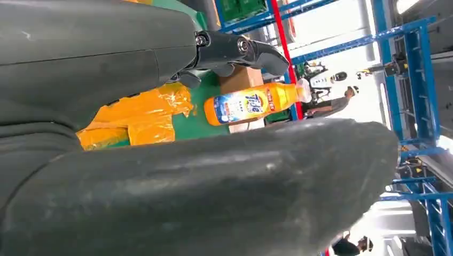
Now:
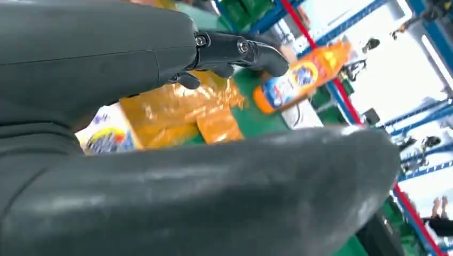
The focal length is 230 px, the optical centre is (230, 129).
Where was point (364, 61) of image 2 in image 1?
[327, 89]
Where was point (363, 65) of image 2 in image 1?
[327, 92]
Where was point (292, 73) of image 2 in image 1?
[245, 97]
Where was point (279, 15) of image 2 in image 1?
[268, 19]
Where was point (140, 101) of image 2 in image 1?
hidden
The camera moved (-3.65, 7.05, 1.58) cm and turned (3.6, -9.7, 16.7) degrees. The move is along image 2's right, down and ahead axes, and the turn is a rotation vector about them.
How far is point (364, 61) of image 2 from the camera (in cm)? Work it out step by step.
In image 1: (327, 89)
Lens distortion: small
Without the rotation = (327, 89) rotated by (-3.6, 9.7, -16.7) degrees = (359, 67)
Disparity in y = 67 - 61 = 6 px, too small to triangulate
Depth by eye ~ 349.3 cm
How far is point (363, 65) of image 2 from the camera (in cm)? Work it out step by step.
In image 1: (327, 92)
Lens distortion: small
Without the rotation = (327, 92) rotated by (-3.6, 9.7, -16.7) degrees = (360, 70)
Disparity in y = 70 - 65 = 5 px, too small to triangulate
Depth by eye ~ 348.9 cm
